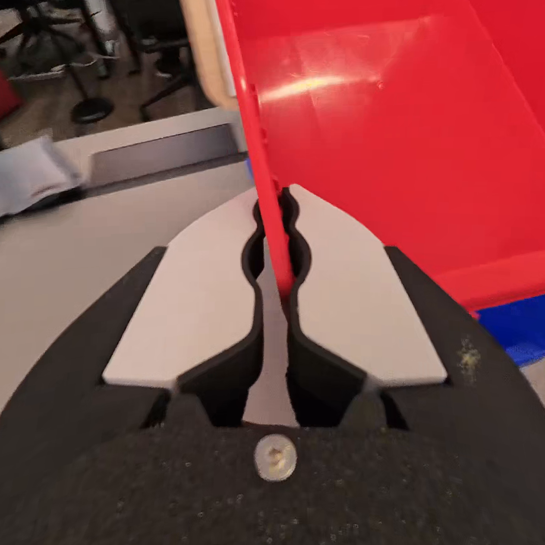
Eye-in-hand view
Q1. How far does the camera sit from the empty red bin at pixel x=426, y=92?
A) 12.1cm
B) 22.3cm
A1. B

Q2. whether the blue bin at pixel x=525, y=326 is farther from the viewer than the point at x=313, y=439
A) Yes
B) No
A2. A

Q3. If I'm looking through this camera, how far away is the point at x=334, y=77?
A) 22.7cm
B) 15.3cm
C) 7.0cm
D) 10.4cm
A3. A

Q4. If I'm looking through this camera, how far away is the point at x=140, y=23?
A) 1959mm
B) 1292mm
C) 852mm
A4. B

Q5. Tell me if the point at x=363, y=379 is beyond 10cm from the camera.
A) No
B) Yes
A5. A

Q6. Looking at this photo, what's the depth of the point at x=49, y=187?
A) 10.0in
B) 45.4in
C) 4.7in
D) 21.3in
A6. D

